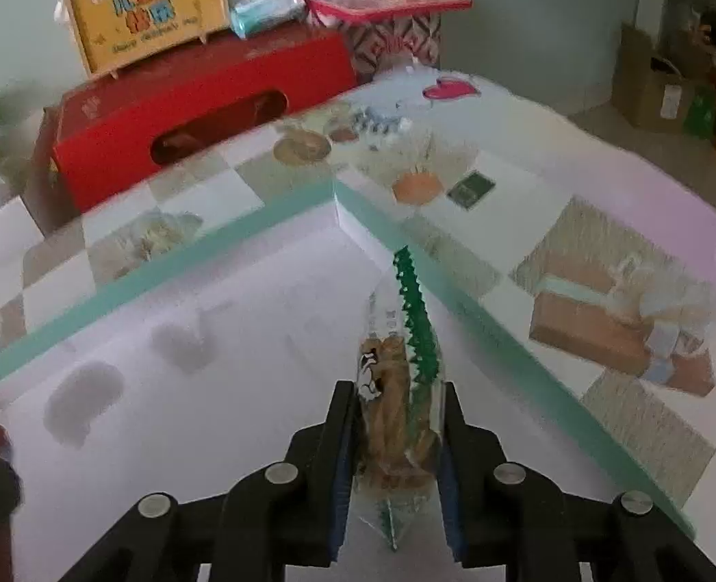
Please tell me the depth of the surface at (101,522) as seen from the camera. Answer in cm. 13.6 cm
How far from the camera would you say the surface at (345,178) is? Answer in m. 0.265 m
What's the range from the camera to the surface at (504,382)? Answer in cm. 15.3 cm
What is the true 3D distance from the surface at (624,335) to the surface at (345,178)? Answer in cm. 18.9 cm
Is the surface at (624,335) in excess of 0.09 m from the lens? Yes
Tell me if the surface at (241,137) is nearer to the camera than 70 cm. Yes
